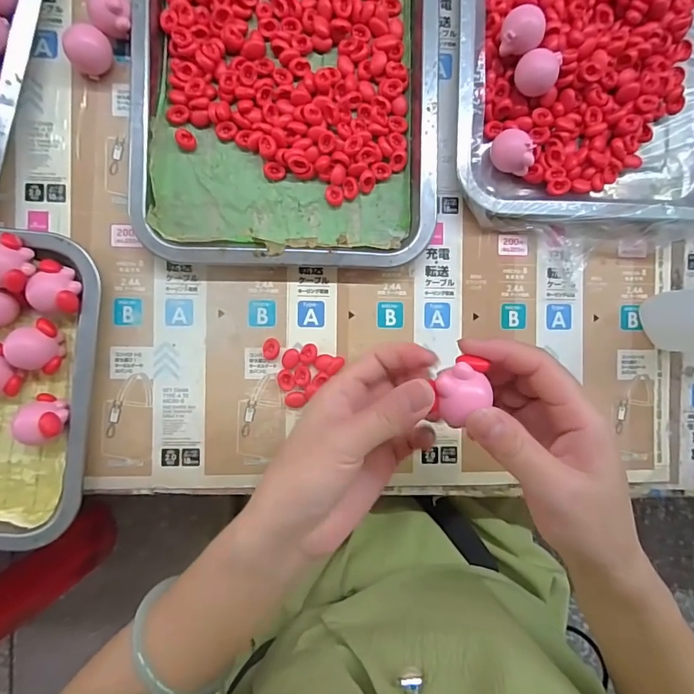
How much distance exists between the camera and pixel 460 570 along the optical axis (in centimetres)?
34.5

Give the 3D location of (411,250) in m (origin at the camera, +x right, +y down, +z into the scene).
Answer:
(0.047, -0.069, 0.308)

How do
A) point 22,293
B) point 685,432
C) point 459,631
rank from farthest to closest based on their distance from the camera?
point 685,432 → point 22,293 → point 459,631

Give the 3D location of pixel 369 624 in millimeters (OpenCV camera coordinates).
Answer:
(15, 177, 288)

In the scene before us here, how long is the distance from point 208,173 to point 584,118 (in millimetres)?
282

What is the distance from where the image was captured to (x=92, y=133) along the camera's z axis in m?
0.317

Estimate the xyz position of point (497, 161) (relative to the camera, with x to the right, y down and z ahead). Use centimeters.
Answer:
(11.0, -13.6, 30.9)

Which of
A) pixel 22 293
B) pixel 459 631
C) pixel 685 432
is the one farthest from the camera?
pixel 685 432

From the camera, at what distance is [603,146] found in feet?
1.022

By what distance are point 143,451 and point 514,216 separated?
31.9 centimetres

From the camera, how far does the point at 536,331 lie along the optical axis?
33.2 cm

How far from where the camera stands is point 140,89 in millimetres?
296

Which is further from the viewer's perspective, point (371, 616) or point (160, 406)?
point (160, 406)

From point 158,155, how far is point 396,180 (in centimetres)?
17.0

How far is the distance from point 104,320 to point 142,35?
0.198 m

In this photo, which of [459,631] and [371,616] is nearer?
[459,631]

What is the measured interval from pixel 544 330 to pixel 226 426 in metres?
0.252

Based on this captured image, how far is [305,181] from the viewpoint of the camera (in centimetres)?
32.1

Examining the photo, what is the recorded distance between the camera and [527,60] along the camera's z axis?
0.291 metres

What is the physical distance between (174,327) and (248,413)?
8.3cm

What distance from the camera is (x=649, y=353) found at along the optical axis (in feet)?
1.093

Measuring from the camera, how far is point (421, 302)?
12.95 inches
